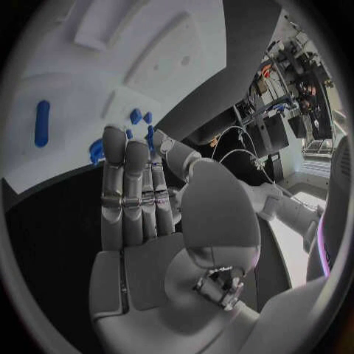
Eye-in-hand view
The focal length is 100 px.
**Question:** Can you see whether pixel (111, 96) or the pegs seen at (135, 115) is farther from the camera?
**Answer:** The pegs seen at (135, 115).

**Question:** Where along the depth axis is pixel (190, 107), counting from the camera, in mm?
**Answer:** Depth: 296 millimeters.

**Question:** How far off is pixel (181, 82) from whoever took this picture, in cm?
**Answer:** It's about 16.2 centimeters away.

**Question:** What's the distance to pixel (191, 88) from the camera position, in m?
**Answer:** Pixel (191, 88) sits about 0.197 meters away.

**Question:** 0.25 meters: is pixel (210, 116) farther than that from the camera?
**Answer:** yes

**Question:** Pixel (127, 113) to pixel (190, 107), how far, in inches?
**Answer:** Roughly 8.4 inches in a straight line.

